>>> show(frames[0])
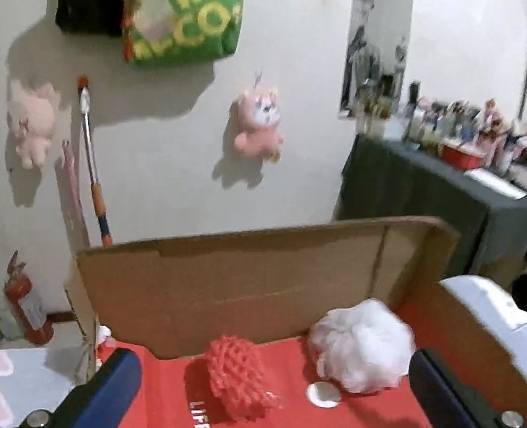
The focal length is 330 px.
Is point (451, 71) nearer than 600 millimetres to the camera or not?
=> no
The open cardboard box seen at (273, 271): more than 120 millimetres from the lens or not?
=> yes
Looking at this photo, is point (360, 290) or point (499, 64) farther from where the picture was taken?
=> point (499, 64)
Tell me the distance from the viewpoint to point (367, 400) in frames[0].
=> ~265 millimetres
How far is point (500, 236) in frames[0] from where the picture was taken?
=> ~748 millimetres
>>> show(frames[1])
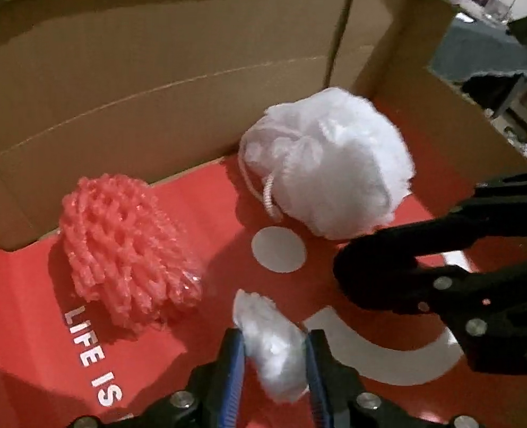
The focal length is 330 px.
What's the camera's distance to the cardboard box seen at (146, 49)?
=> ~131 millimetres
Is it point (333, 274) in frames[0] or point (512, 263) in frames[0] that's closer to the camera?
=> point (333, 274) in frames[0]
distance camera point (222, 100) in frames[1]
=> ~182 millimetres
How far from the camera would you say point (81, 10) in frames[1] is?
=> ~98 millimetres
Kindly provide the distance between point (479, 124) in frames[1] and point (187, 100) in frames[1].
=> ~194 millimetres
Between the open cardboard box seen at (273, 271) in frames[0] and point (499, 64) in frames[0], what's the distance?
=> ~1851 millimetres
